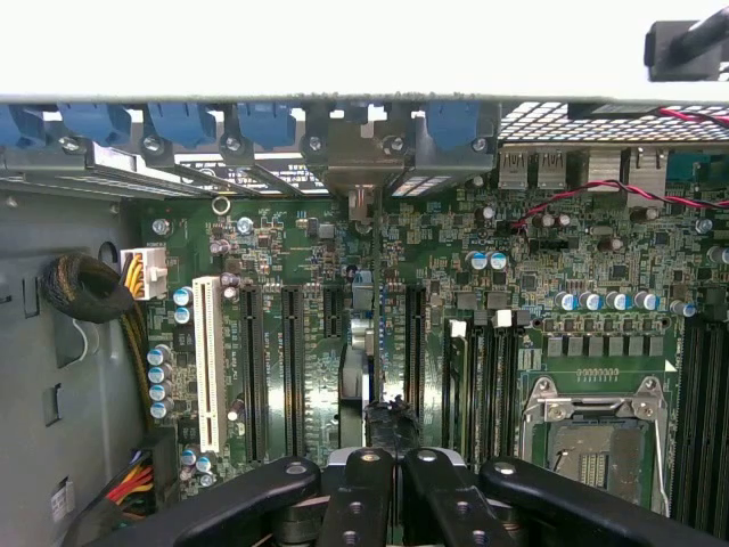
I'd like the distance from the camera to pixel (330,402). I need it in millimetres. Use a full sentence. From the viewpoint of this photo, pixel (330,402) is 231 mm away.
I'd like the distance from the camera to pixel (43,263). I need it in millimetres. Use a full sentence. From the viewpoint of this photo, pixel (43,263) is 164 mm away.
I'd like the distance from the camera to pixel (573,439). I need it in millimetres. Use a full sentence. From the viewpoint of this photo, pixel (573,439) is 232 mm away.
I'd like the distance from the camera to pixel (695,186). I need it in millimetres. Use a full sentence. From the viewpoint of this photo, pixel (695,186) is 220 mm away.
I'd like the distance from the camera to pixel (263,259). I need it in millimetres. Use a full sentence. From the viewpoint of this photo, pixel (263,259) is 223 mm away.
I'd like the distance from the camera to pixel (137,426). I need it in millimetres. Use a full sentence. From the viewpoint of this photo, pixel (137,426) is 228 mm away.
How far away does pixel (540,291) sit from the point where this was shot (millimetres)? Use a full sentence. The depth at pixel (540,291) is 226 mm.
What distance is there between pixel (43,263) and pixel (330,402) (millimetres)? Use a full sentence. The actual distance between pixel (43,263) and pixel (330,402) is close to 140 mm.
